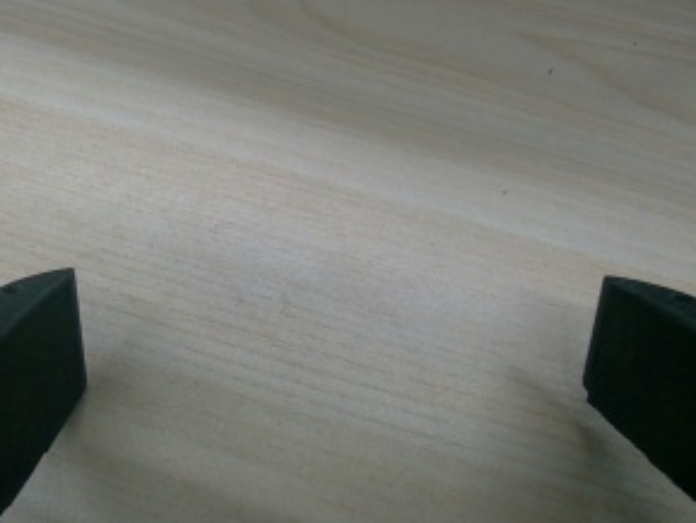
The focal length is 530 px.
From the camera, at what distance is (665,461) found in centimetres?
9.9

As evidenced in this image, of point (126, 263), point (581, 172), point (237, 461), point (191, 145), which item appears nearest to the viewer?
point (237, 461)

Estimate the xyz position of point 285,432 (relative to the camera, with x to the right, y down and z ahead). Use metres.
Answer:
(-0.017, 0.046, 0.141)

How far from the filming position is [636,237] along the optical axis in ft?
0.640

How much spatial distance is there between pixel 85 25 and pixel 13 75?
0.124 ft

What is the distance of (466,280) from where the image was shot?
6.86 inches

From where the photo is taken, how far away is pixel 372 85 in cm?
21.1

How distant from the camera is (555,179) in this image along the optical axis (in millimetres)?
202

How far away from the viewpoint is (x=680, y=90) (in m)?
0.238

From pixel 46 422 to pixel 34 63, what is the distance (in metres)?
0.162

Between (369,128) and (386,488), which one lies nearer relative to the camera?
(386,488)

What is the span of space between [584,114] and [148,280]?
0.181m

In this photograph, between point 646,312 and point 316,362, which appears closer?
point 646,312

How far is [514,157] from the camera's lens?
0.669 feet

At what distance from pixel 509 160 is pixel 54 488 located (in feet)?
0.592

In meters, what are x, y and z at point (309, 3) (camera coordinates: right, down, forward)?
(-0.018, -0.114, 0.229)

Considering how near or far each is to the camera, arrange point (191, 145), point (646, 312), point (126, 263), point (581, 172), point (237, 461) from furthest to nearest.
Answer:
point (581, 172), point (191, 145), point (126, 263), point (237, 461), point (646, 312)

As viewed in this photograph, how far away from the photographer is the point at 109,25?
0.204m

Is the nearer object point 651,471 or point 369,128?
point 651,471

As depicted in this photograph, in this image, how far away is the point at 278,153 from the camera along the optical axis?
187 millimetres

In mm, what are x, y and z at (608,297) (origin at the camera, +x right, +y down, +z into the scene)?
(53, 7, 115)

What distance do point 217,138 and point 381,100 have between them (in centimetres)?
6.7

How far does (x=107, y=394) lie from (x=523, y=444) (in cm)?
11.5
